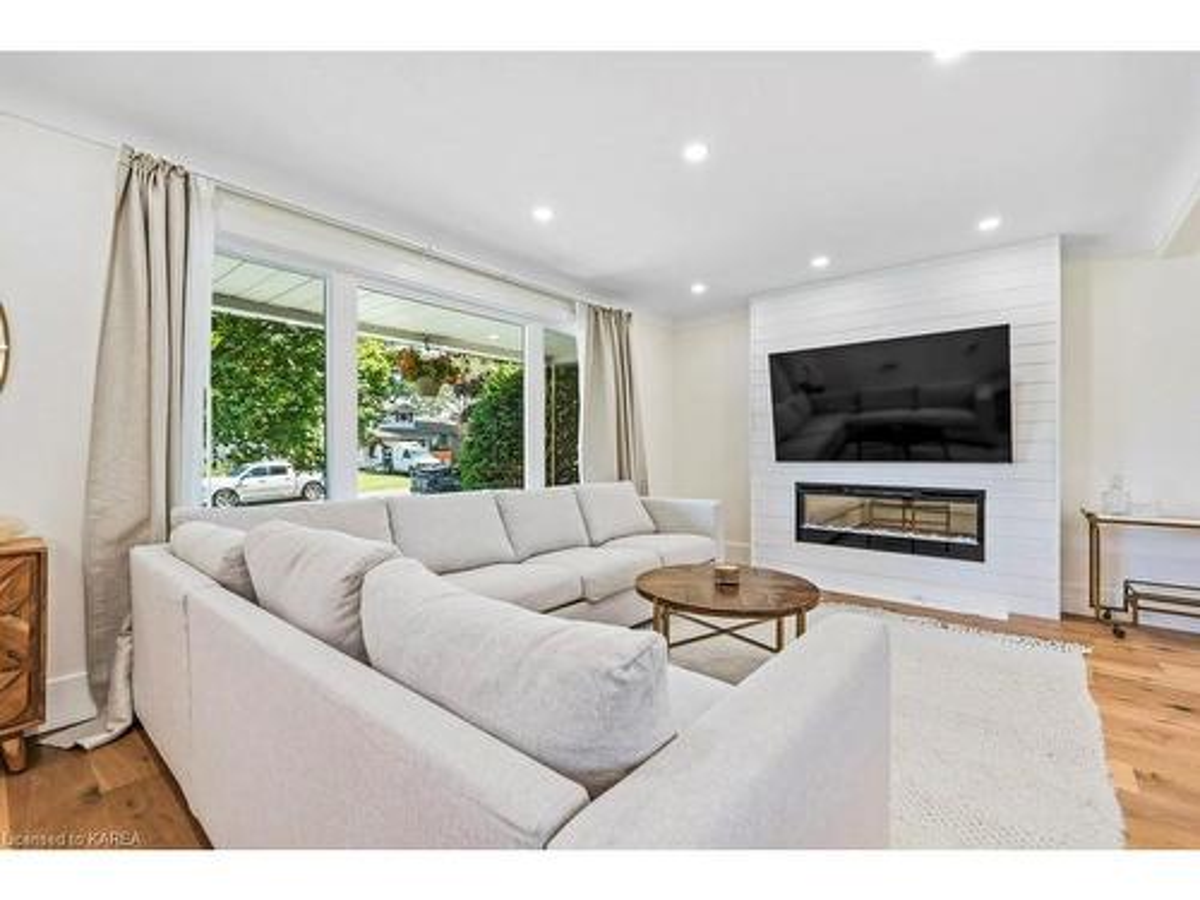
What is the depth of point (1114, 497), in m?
3.285
